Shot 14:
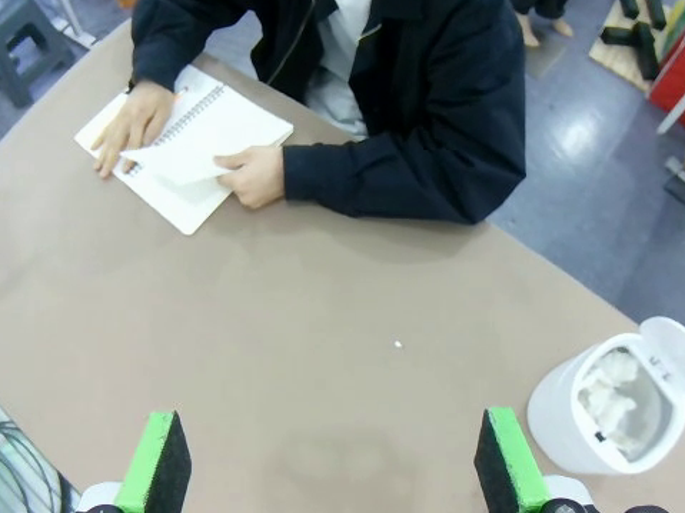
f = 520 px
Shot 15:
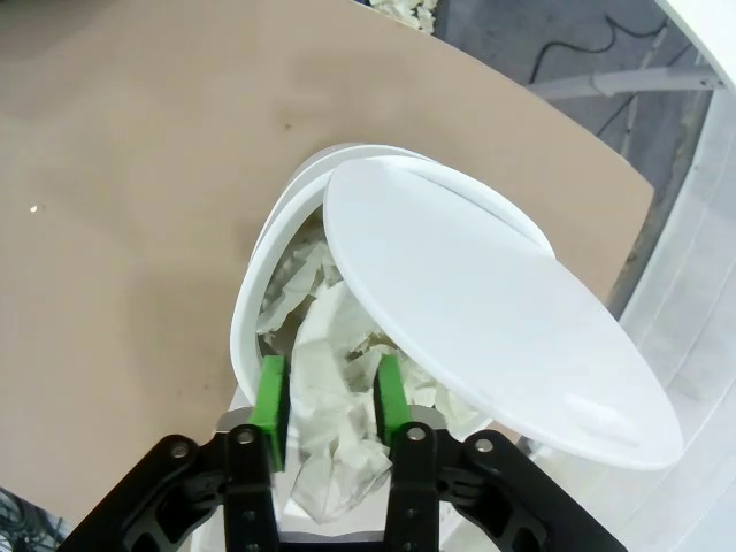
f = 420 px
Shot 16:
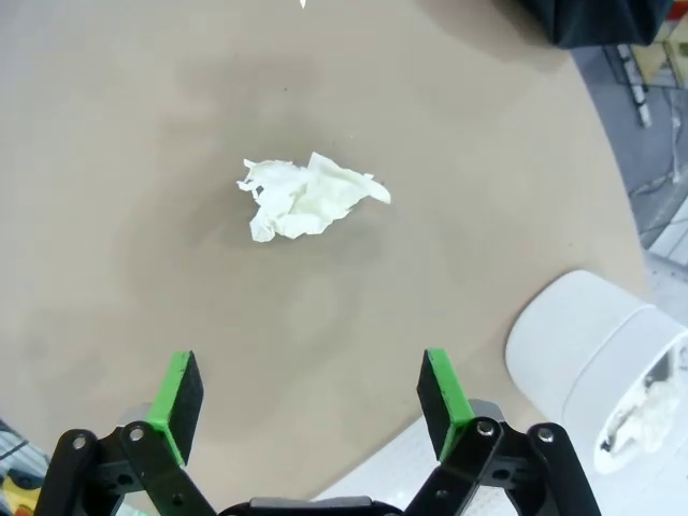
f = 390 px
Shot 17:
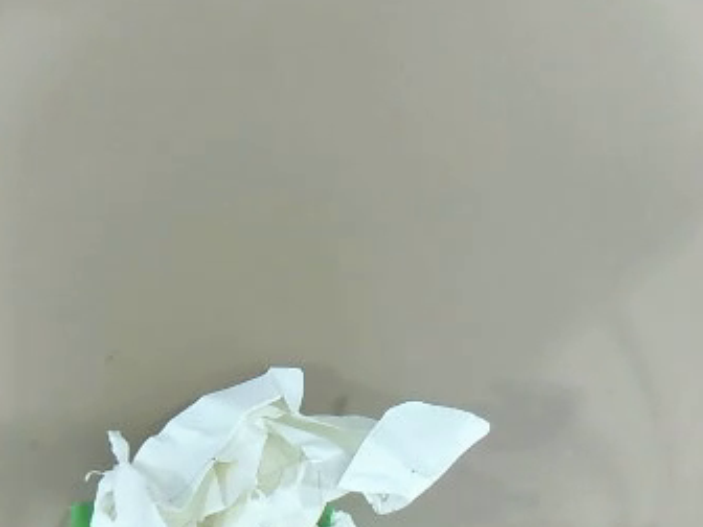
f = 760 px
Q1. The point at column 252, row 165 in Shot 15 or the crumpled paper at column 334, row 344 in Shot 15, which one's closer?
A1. The crumpled paper at column 334, row 344 in Shot 15

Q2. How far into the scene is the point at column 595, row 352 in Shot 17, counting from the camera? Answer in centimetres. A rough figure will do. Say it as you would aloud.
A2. Fifteen centimetres

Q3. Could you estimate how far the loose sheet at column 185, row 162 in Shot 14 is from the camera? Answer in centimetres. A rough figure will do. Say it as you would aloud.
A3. Seventy-one centimetres

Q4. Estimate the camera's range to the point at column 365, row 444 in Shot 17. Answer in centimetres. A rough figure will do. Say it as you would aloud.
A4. Thirteen centimetres

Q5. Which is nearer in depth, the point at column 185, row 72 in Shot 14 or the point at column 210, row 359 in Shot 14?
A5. The point at column 210, row 359 in Shot 14

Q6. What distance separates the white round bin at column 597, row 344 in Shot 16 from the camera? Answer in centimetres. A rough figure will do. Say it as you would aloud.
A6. Twenty-four centimetres

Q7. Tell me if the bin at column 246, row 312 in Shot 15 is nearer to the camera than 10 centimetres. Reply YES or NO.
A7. NO

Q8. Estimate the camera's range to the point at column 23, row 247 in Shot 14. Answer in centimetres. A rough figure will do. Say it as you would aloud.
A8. Sixty-seven centimetres

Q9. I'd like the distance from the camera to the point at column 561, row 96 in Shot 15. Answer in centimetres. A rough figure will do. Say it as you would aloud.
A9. Eighty-five centimetres

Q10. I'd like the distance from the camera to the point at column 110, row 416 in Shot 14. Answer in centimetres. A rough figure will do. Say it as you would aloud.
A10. Fifty-eight centimetres

